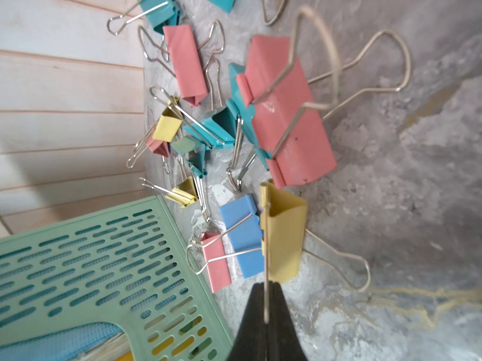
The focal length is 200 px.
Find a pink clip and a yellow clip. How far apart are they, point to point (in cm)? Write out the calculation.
Pink clip: at (179, 38), depth ~ 15.4 cm
Yellow clip: at (284, 216), depth ~ 10.0 cm
Difference in the image plane ~ 13.9 cm
Depth difference = 15.4 - 10.0 = 5.4 cm
Distance = sqrt(difference in the image plane**2 + depth difference**2) = sqrt(13.9**2 + 5.4**2) = 14.9 cm
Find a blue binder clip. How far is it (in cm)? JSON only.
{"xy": [246, 235], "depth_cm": 14.1}
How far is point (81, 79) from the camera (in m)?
0.284
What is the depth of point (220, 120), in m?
0.134
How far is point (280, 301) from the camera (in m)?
0.079
